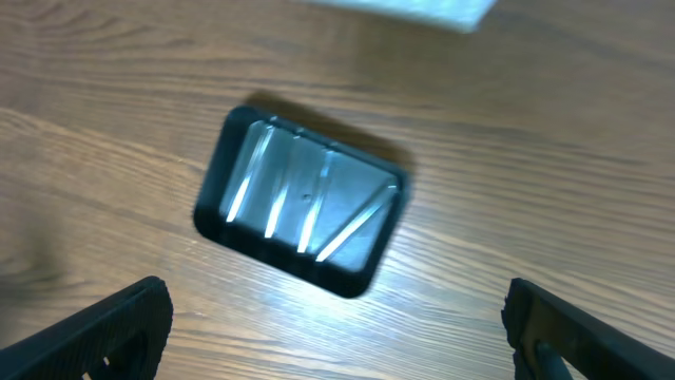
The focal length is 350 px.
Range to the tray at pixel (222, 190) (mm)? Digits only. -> 348
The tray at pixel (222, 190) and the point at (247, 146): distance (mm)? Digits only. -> 52
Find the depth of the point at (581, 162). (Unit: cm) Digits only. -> 33.0
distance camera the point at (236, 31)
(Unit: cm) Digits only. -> 34.8
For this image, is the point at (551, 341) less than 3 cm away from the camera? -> no
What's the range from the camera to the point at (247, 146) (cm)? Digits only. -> 35.2
